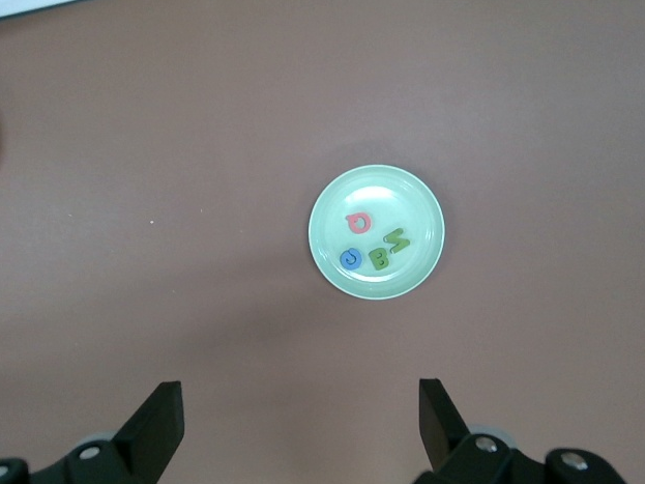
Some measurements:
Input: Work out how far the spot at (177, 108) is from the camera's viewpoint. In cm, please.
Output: 60.5
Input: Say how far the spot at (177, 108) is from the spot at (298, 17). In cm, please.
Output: 22.4
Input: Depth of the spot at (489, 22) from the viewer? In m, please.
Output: 0.562
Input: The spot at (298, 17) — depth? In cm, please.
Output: 57.8
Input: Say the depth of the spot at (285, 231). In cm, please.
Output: 61.7
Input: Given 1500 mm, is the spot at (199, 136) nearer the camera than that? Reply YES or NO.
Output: YES
